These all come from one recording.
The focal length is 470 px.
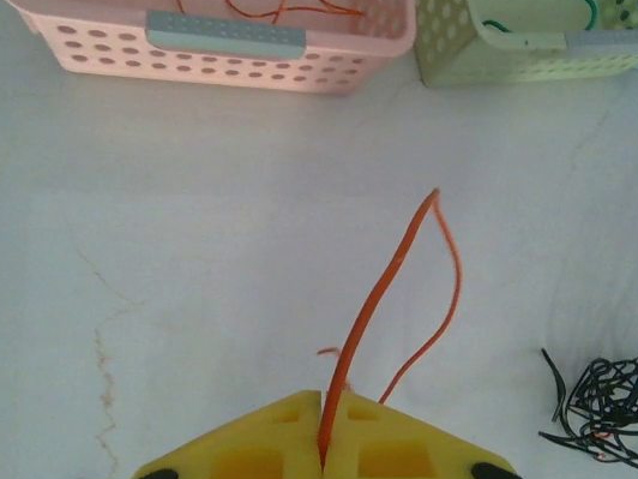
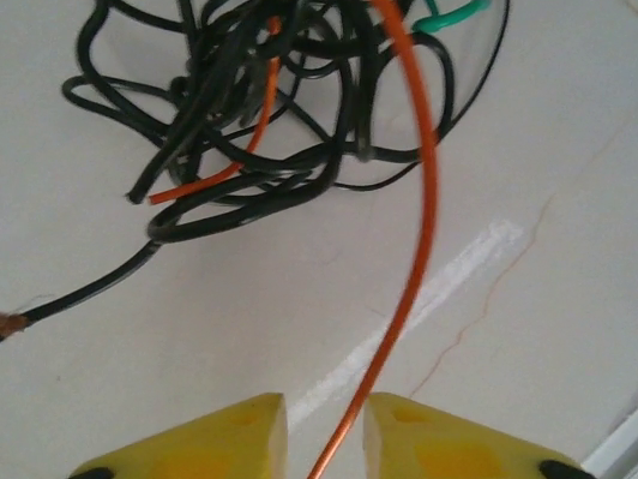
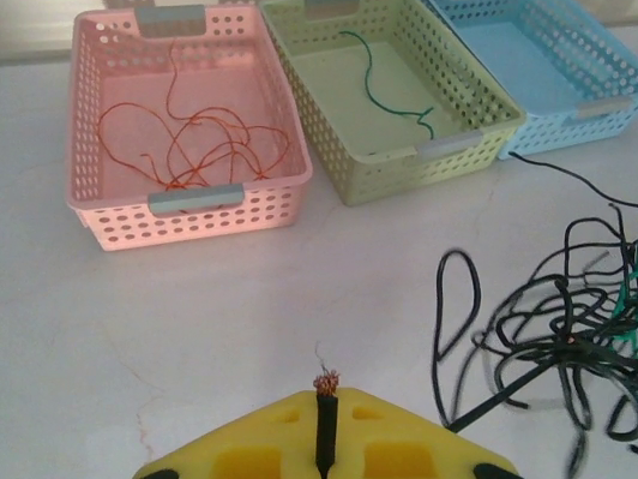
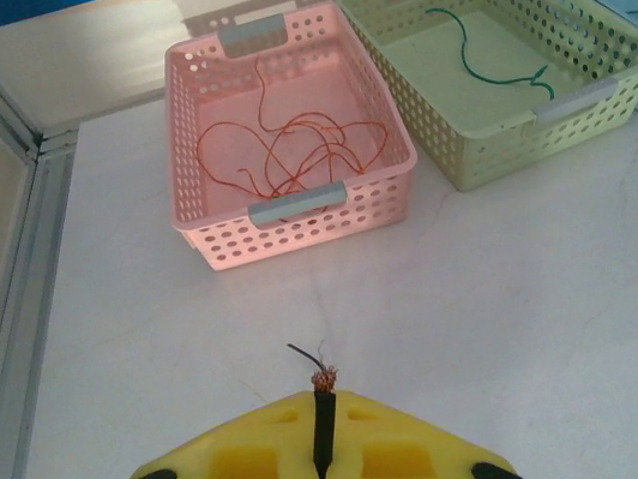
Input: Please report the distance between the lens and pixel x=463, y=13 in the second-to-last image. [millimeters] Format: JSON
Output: {"answer_mm": 712}
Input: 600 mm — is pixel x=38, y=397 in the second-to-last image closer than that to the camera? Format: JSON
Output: {"answer": true}
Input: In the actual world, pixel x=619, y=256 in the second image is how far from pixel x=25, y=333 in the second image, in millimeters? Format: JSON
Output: {"answer_mm": 207}
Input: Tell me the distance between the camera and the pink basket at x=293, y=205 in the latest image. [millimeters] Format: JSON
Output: {"answer_mm": 376}
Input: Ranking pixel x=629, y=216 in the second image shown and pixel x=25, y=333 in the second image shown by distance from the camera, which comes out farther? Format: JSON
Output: {"answer": "pixel x=629, y=216 in the second image shown"}
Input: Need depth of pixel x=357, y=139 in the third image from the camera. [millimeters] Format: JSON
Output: {"answer_mm": 565}
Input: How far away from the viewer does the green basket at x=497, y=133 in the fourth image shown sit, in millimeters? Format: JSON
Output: {"answer_mm": 386}
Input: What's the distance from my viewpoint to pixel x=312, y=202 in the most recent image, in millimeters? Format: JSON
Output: {"answer_mm": 378}
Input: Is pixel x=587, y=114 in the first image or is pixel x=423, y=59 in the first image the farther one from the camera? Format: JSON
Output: {"answer": "pixel x=587, y=114 in the first image"}
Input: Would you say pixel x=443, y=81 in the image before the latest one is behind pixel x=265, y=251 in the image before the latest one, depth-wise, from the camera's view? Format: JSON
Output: {"answer": true}
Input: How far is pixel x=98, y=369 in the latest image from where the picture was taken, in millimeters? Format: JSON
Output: {"answer_mm": 411}
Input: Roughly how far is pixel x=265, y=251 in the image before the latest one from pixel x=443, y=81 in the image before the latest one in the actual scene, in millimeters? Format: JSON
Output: {"answer_mm": 330}
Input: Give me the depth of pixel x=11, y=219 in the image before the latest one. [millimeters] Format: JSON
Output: {"answer_mm": 460}
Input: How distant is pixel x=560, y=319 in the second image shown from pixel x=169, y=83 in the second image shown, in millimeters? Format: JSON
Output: {"answer_mm": 159}
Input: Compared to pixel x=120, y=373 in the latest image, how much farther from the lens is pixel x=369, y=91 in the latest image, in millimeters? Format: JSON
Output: {"answer_mm": 79}
